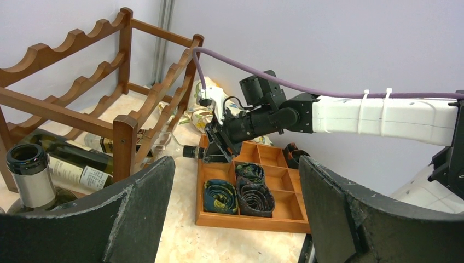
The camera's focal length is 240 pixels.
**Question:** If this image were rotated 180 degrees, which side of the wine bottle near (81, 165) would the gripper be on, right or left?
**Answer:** left

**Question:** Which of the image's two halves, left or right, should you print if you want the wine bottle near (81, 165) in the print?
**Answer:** left

